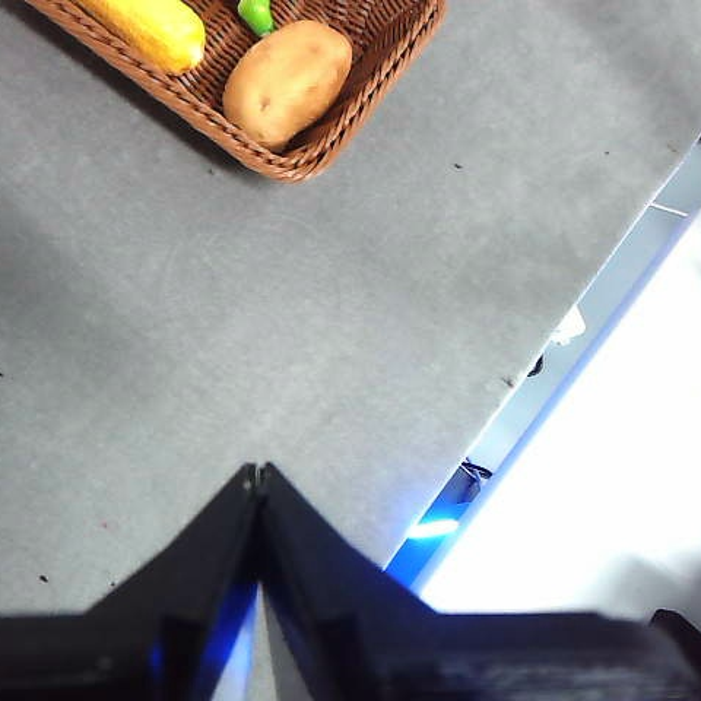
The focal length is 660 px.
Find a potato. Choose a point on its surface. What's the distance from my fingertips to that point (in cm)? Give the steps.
Where the fingertips would meet: pixel (257, 485), depth ~ 13.3 cm
Potato: pixel (286, 81), depth ~ 40.7 cm
Forward = object depth - fingertip depth = 40.7 - 13.3 = 27.4 cm
Right of the fingertips ~ 1.8 cm
Down from the fingertips ~ -19.3 cm
Straight-line distance = sqrt(forward**2 + right**2 + down**2) = sqrt(27.4**2 + 1.8**2 + (-19.3)**2) = 33.6 cm
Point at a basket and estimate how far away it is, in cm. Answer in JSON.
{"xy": [387, 32], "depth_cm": 45.8}
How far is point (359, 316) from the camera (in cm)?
44.6
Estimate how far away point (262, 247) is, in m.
0.446
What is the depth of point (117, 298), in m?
0.423
